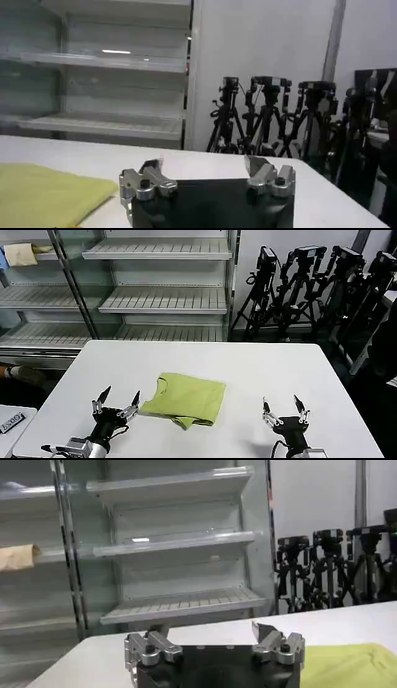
Query: If you measured from the camera, would pixel (33, 610) or the shirt at pixel (353, 665) be closer?
A: pixel (33, 610)
B: the shirt at pixel (353, 665)
Result: B: the shirt at pixel (353, 665)
Query: Can you tell how far pixel (94, 553) is from the camera?
A: 107.3 cm
B: 235.7 cm
C: 22.2 cm
D: 48.8 cm
Result: A: 107.3 cm
Query: Give me the range from the camera to pixel (109, 615).
A: 112.2 cm
B: 58.9 cm
C: 31.0 cm
D: 213.7 cm
Result: A: 112.2 cm
Query: From this vantage point, how far off is pixel (299, 631)?
A: 53.3 cm
B: 37.8 cm
Result: A: 53.3 cm
Query: As seen in the photo, which lies farther from the camera: pixel (317, 635) or pixel (328, 494)?
A: pixel (328, 494)
B: pixel (317, 635)
Result: A: pixel (328, 494)
Query: pixel (114, 637) further than 30 cm from cam
A: Yes
B: No
Result: A: Yes
Query: how far the shirt at pixel (353, 665) from pixel (328, 494)
A: 177.8 cm
B: 345.7 cm
Result: A: 177.8 cm
